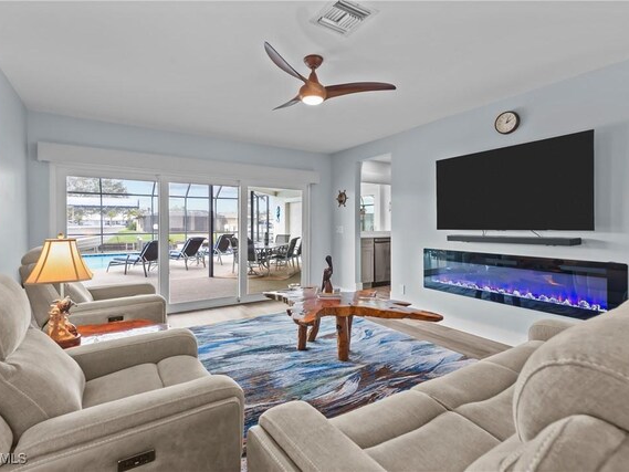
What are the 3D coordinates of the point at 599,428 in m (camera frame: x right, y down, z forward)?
(0.42, 0.28, 0.52)

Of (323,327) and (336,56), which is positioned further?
(323,327)

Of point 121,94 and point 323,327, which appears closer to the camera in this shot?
point 121,94

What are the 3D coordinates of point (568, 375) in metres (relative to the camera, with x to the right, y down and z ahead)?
(0.40, 0.22, 0.56)

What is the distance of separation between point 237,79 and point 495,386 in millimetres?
2822

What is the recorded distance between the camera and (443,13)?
2.07 m

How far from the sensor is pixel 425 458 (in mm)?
1063

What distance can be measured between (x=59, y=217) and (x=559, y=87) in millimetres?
5280

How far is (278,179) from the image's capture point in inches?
207

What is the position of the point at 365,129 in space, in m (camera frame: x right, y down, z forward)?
(0.66, -1.38, 4.49)

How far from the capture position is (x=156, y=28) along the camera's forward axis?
216cm

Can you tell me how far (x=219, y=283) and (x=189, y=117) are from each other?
2.40 meters

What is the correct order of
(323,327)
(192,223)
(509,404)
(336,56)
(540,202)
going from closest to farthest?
1. (509,404)
2. (336,56)
3. (540,202)
4. (323,327)
5. (192,223)

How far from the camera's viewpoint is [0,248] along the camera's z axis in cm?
259

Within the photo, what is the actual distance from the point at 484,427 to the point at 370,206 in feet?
21.7

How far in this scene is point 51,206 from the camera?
3784 millimetres

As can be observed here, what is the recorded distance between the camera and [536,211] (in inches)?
126

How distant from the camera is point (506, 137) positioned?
11.5ft

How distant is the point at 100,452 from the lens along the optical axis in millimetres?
1042

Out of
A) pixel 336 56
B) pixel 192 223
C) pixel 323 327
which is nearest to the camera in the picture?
pixel 336 56

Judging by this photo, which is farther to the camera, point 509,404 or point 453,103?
point 453,103

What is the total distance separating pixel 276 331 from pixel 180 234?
6.56ft

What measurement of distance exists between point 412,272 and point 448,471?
3605 millimetres
